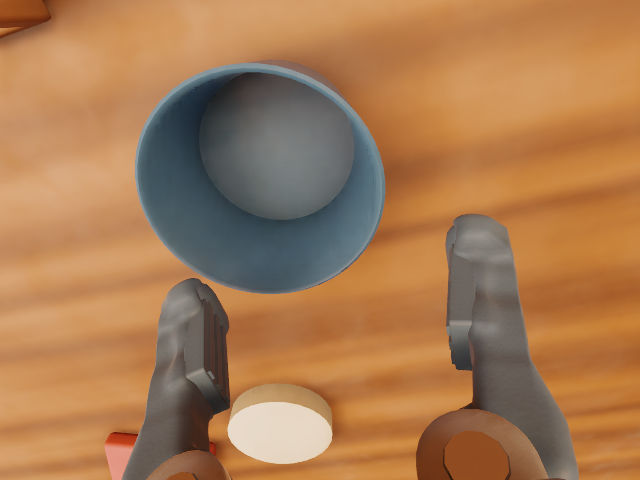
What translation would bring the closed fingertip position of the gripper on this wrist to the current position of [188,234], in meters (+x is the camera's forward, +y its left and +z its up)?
(0.021, 0.052, 0.013)

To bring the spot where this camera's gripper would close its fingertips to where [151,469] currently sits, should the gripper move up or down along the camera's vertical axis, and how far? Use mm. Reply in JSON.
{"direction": "down", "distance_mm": 33}

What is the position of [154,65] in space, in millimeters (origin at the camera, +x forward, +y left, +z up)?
(154, 67, 70)

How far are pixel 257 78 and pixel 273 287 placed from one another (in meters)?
0.081

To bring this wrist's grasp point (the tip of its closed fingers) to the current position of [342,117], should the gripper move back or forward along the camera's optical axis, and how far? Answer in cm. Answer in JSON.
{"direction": "forward", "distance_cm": 3.2}

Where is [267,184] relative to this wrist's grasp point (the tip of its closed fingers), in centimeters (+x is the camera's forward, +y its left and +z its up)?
(4.8, 2.6, 3.6)

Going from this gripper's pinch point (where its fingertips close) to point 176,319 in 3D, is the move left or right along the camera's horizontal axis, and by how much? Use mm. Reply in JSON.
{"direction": "left", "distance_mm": 44}

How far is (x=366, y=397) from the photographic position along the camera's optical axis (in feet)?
0.860

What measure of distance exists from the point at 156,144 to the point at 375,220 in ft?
0.247

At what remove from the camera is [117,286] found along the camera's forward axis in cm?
21.4

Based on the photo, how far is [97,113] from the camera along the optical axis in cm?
16.4

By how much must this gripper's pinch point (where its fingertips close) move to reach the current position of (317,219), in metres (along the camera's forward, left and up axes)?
(0.049, 0.004, 0.020)

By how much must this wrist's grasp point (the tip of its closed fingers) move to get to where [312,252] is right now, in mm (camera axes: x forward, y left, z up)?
(33, 6, 6)

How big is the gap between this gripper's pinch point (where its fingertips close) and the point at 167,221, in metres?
0.061

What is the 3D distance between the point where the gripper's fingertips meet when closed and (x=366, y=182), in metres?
0.039

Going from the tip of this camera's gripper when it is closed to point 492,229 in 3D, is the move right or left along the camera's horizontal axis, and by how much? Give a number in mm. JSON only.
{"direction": "right", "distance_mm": 42}

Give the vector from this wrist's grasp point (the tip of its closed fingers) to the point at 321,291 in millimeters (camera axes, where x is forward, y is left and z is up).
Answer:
(91, 2, -18)

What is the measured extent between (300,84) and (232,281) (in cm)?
8.0

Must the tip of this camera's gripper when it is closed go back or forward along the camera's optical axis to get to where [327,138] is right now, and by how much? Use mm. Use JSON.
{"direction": "forward", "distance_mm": 37}

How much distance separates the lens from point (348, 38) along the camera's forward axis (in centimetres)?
14.8
